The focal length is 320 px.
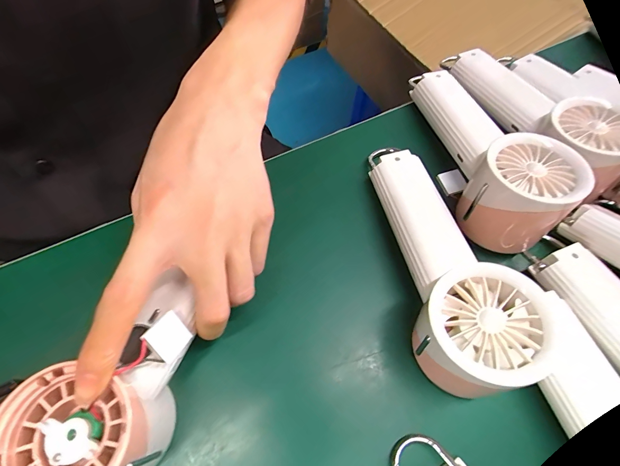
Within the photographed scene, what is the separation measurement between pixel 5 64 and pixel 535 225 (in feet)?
1.111

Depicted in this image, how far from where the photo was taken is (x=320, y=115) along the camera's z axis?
119.8 centimetres

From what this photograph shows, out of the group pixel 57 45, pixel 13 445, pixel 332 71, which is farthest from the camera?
pixel 332 71

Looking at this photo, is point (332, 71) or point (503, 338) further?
point (332, 71)

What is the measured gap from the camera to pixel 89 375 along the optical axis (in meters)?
0.146

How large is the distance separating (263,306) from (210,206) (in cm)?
25.7

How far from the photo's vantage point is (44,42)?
7.09 inches

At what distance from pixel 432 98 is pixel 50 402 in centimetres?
32.8

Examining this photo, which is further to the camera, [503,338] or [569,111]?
[569,111]

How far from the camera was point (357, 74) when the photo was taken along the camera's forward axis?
94.4 cm

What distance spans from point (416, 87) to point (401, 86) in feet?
1.756

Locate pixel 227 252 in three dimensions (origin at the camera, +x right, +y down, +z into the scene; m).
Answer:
(-0.046, 0.011, 0.180)

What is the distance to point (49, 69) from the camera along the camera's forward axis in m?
0.192

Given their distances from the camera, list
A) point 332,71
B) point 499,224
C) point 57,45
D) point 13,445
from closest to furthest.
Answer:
point 13,445 < point 57,45 < point 499,224 < point 332,71

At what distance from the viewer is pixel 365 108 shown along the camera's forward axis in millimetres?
1006

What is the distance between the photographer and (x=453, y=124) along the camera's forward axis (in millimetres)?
259

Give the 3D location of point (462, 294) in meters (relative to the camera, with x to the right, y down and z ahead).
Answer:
(0.085, 0.034, 0.180)

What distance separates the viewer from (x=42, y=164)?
0.239m

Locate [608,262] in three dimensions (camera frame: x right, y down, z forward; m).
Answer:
(0.204, 0.020, 0.222)

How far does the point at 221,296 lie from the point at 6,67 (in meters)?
0.174

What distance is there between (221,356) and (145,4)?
0.359m

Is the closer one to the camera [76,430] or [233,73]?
[76,430]

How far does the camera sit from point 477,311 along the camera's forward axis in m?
0.172
